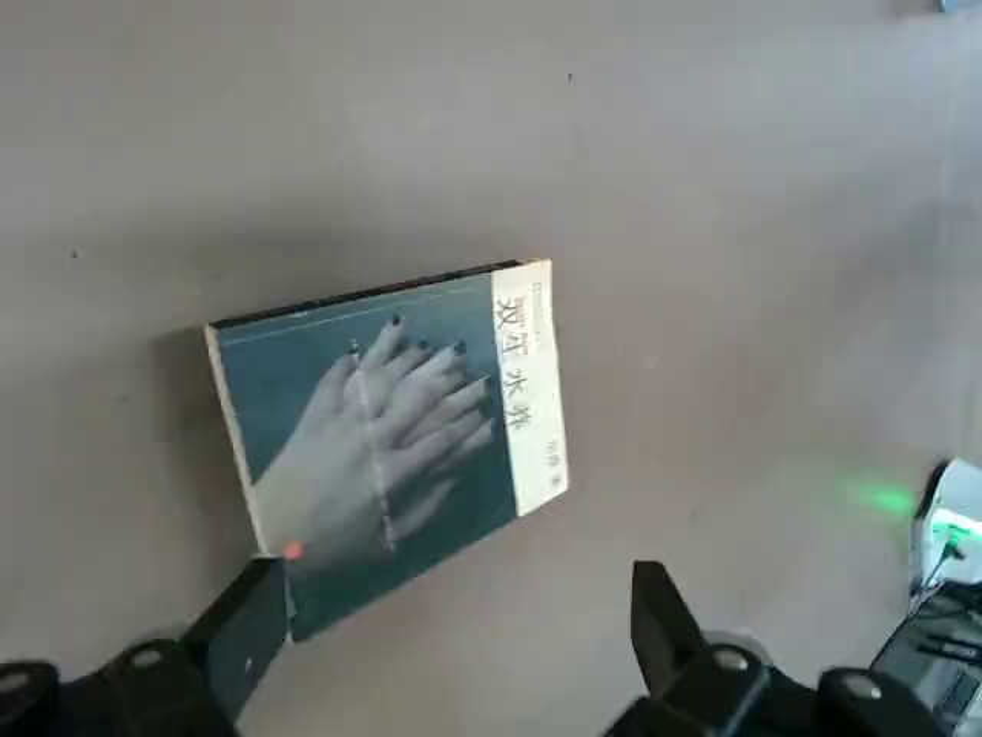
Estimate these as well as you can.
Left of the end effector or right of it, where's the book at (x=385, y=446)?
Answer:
Left.
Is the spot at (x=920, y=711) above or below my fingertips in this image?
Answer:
Below.
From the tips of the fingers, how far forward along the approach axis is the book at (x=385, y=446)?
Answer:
Around 16.4 cm.
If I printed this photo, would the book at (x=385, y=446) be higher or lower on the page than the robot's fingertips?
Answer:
Higher.
